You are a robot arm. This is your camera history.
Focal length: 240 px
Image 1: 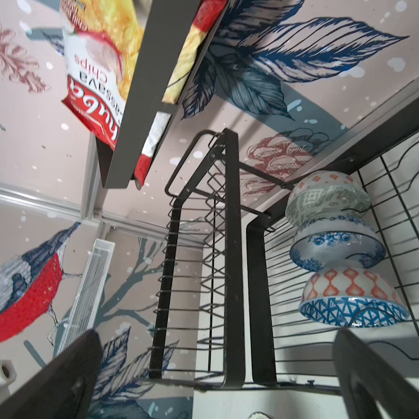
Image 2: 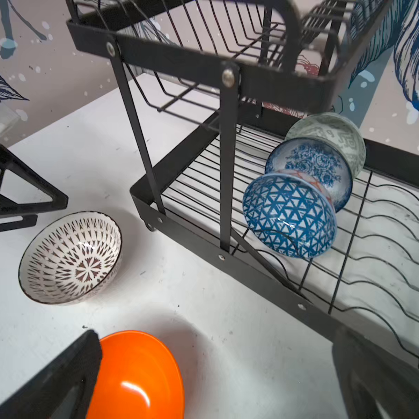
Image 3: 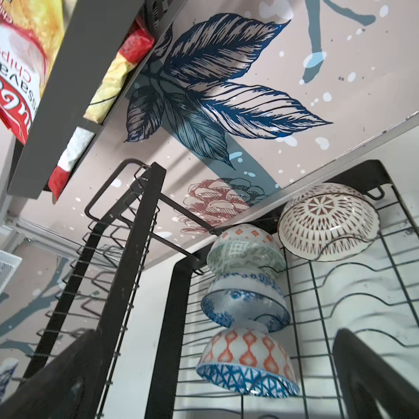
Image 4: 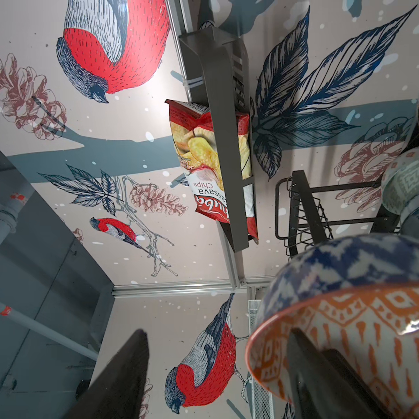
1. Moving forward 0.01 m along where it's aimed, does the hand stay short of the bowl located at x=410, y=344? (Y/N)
Y
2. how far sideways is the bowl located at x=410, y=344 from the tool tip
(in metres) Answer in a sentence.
The left-right offset of the bowl located at x=410, y=344 with respect to the end effector is 0.111 m to the right.
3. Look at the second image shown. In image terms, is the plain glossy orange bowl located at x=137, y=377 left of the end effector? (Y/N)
Y
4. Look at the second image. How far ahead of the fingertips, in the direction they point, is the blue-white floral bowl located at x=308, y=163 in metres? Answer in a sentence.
Depth-wise, along the approach, the blue-white floral bowl located at x=308, y=163 lies in front of the fingers by 0.251 m.
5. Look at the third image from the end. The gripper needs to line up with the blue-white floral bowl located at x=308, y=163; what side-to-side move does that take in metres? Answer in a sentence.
Measured sideways from the fingers, the position of the blue-white floral bowl located at x=308, y=163 is 0.129 m to the right.
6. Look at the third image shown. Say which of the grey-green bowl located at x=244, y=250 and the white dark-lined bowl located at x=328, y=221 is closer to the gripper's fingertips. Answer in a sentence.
Of the two candidates, the grey-green bowl located at x=244, y=250 and the white dark-lined bowl located at x=328, y=221, the one nearest the TCP is the grey-green bowl.
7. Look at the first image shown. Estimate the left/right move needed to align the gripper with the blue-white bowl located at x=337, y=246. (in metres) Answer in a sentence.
The left/right gap between the gripper fingers and the blue-white bowl located at x=337, y=246 measures 0.179 m to the right.
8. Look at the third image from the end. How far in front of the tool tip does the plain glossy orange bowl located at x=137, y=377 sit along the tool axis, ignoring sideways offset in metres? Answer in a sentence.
Along the tool axis, the plain glossy orange bowl located at x=137, y=377 sits beyond the tool tip by 0.078 m.
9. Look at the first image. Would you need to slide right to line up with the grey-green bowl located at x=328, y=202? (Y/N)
Y
